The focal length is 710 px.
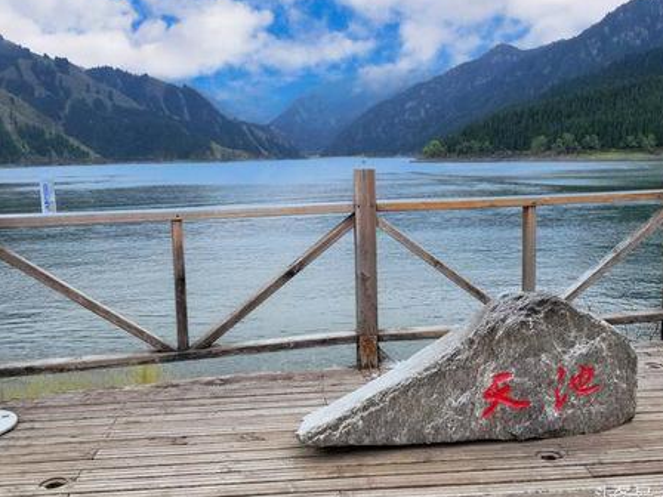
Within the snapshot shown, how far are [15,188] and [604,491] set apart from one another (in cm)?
8502

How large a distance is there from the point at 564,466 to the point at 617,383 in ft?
2.65

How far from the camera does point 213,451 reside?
428 cm

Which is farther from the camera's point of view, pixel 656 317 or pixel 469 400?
pixel 656 317

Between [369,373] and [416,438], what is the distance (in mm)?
1729

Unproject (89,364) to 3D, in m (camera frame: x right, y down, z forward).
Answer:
(-1.90, 0.91, 5.63)

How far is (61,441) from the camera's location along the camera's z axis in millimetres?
4547

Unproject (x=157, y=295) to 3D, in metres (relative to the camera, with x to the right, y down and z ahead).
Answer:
(-5.31, 1.43, 21.86)

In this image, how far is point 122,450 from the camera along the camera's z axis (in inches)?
172

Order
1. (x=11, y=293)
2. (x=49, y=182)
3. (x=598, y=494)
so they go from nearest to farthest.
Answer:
(x=598, y=494) < (x=49, y=182) < (x=11, y=293)

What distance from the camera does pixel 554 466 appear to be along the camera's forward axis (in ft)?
12.9

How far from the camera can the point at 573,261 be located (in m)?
26.0

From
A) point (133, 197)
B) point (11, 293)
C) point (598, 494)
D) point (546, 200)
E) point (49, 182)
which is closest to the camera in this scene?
point (598, 494)

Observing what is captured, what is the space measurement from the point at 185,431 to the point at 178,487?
0.86m

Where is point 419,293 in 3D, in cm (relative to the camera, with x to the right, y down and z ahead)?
(260, 133, 2081)

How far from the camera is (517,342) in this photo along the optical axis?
13.9 ft

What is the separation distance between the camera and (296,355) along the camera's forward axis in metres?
13.5

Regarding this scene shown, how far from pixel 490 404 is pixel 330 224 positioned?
1443 inches

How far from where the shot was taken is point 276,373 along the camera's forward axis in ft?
19.4

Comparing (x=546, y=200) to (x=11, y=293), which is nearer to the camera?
(x=546, y=200)

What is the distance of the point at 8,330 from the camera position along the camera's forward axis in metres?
18.0

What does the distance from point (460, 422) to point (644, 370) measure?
7.63 ft

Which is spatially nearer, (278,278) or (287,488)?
(287,488)
